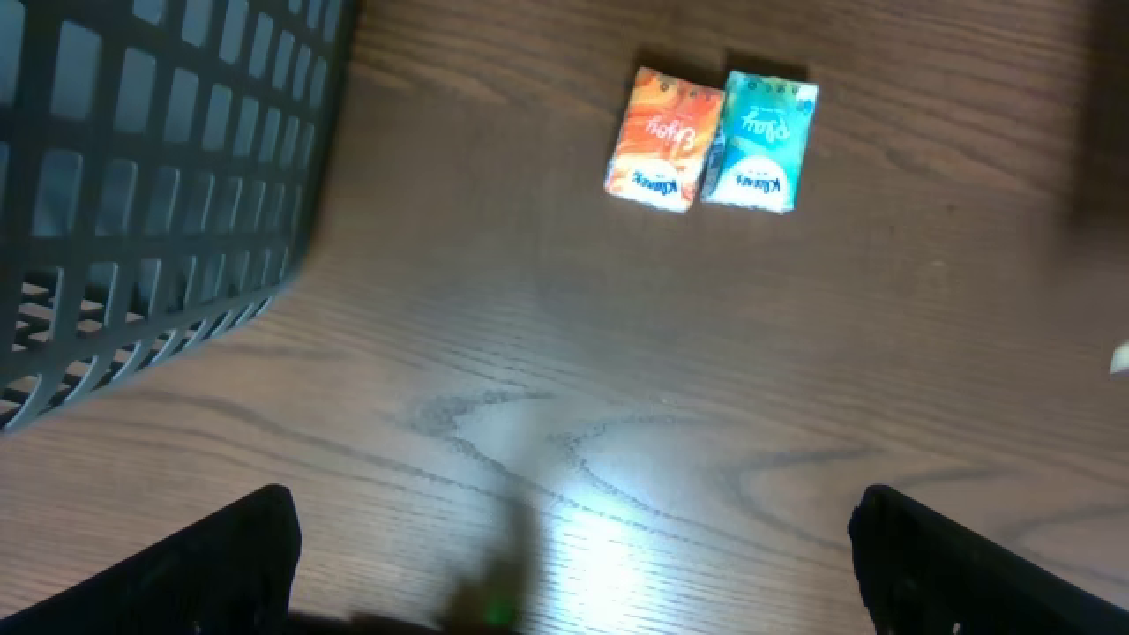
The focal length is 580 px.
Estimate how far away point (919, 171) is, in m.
0.361
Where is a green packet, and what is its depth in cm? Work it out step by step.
Location: (754, 166)
Opposite edges: (746, 206), (772, 78)
Size in the image = √((772 - 746)² + (206 - 78)²) = 131 px
Physical size ≈ 7.3 cm
Distance from the camera = focal length × physical size / size in the image = 580 × 7.3 / 131 = 32.3 cm
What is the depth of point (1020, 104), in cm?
35.2
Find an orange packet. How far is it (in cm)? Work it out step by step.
Location: (672, 115)
Opposite edges: (645, 202), (683, 79)
Size in the image = √((683 - 645)² + (202 - 79)²) = 129 px
Physical size ≈ 7.4 cm
Distance from the camera = focal length × physical size / size in the image = 580 × 7.4 / 129 = 33.3 cm
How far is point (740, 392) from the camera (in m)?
0.386
